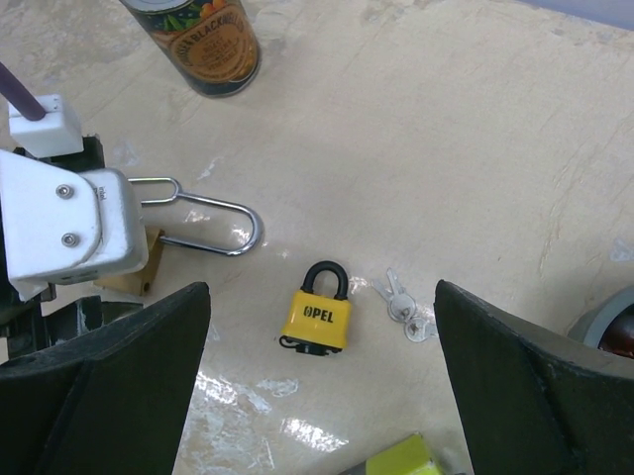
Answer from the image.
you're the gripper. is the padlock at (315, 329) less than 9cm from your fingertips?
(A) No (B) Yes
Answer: A
